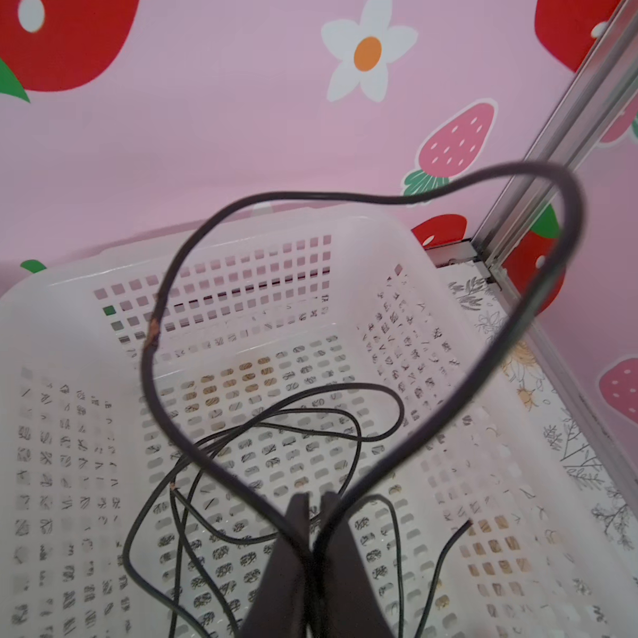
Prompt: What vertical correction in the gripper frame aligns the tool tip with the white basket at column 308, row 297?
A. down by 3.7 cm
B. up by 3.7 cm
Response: A

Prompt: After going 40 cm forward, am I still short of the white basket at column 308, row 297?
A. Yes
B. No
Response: B

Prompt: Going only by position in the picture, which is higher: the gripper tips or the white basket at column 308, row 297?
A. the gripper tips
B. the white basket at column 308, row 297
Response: B

